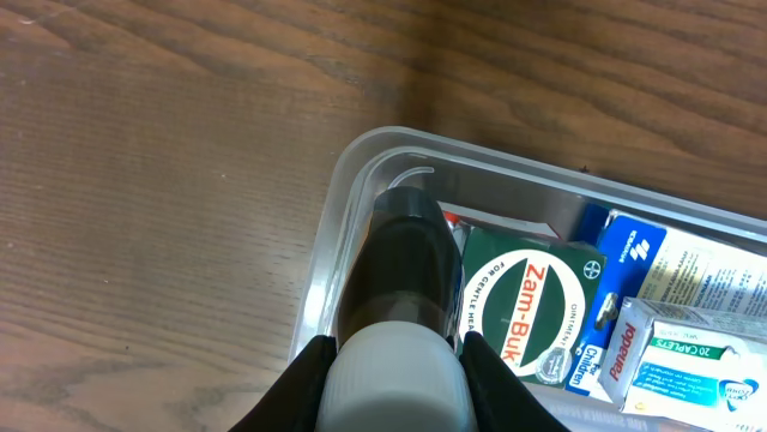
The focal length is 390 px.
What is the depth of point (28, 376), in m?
0.253
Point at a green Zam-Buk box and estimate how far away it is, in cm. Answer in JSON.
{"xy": [531, 275], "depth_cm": 16.0}
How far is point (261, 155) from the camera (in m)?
0.220
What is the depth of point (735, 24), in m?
0.200
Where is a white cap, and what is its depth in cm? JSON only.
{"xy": [396, 385], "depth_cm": 6.9}
